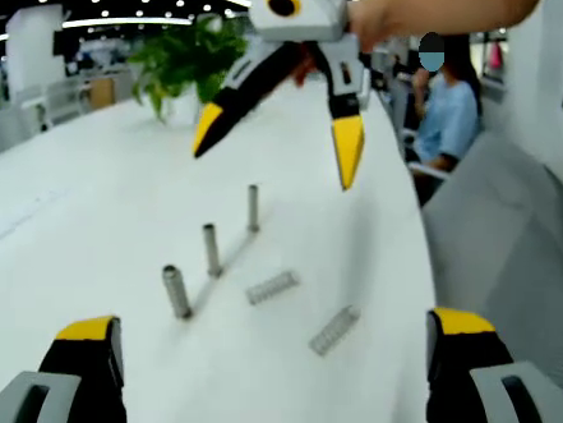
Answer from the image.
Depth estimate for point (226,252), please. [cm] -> 28.8 centimeters.
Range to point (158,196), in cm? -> 37.6 centimeters.
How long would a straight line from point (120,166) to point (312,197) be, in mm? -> 367 millimeters.
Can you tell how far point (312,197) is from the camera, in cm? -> 39.5 centimeters.
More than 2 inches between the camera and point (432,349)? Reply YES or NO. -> YES.
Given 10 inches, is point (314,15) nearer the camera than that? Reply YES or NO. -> YES.
